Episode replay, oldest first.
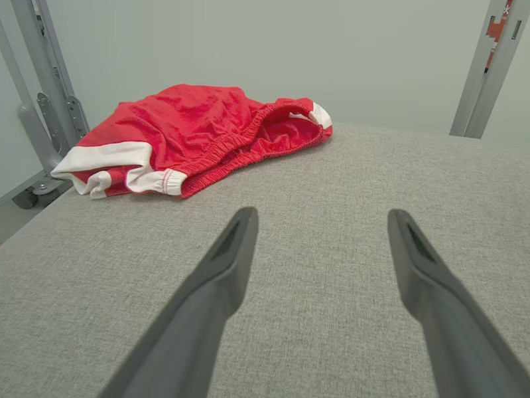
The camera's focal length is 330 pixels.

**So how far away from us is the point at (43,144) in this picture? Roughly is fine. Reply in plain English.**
I'd estimate 894 mm.

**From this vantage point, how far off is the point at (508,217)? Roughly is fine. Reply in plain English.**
It's roughly 258 mm from the lens.

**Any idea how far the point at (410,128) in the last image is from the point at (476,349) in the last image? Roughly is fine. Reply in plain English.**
My estimate is 753 mm.

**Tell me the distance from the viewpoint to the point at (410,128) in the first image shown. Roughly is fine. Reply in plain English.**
719 mm or so.

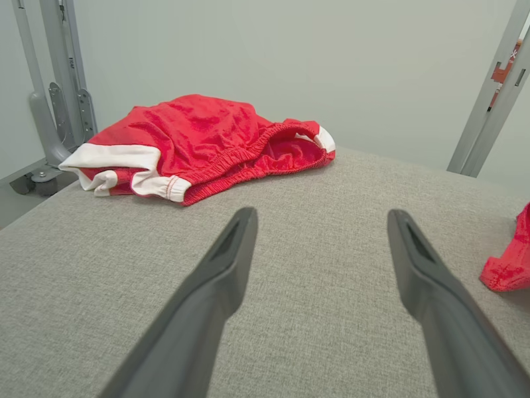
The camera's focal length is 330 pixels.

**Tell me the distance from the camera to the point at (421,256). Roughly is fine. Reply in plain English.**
Roughly 80 mm.

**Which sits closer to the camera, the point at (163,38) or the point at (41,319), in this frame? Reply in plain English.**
That's the point at (41,319).

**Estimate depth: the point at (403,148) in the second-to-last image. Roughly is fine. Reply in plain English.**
Looks like 377 mm.

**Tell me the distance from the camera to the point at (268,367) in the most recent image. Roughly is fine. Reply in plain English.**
Around 194 mm.

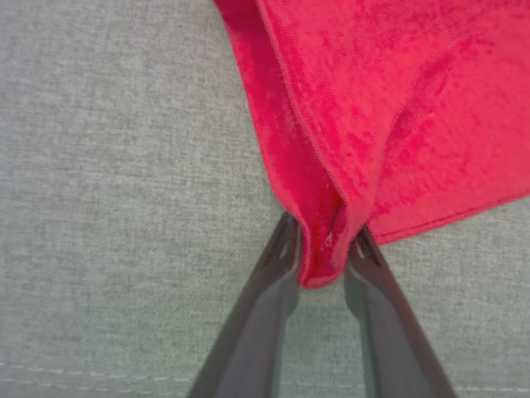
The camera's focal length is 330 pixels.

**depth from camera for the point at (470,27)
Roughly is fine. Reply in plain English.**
It's about 100 mm away.

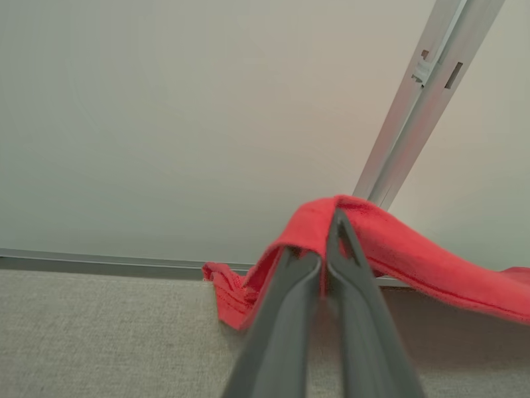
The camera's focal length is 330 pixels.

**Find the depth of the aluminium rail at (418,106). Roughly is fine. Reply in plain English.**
401 mm, roughly.

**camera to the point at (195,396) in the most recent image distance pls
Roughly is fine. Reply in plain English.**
Close to 178 mm.

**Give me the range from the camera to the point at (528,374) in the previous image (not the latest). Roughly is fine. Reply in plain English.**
92 mm or so.

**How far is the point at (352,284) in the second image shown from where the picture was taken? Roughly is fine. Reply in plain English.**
Maybe 243 mm.

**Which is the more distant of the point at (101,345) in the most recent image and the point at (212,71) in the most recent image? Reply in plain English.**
I think the point at (212,71) in the most recent image.

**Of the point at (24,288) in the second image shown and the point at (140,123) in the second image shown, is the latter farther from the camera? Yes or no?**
yes

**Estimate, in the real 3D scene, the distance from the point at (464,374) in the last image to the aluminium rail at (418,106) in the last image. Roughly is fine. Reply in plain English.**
Straight line: 320 mm.

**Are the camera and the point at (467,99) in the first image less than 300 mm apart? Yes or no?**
no

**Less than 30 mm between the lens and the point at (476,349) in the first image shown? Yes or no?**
no

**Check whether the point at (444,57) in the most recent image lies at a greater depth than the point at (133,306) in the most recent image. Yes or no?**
yes

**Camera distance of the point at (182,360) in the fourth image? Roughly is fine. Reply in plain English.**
About 195 mm.

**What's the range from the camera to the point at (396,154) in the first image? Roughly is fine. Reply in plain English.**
I'd estimate 362 mm.

